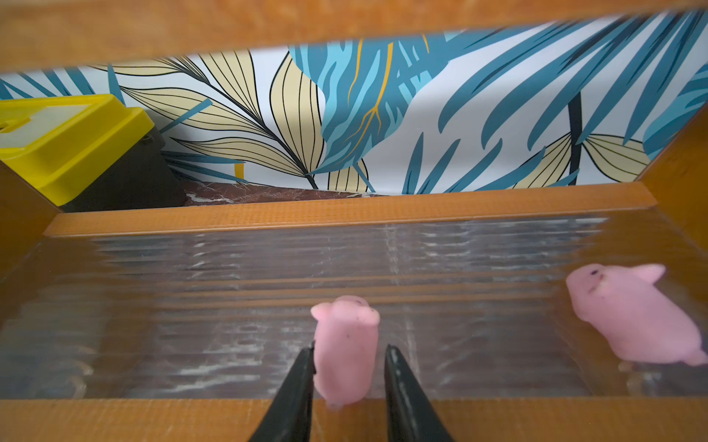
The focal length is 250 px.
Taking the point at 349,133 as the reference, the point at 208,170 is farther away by 10 centimetres.
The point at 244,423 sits 11 centimetres from the camera.
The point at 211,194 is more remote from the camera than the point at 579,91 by 16 centimetres.
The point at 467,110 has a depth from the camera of 35 centimetres.
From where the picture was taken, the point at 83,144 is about 29 centimetres away.
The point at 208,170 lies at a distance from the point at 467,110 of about 48 centimetres.
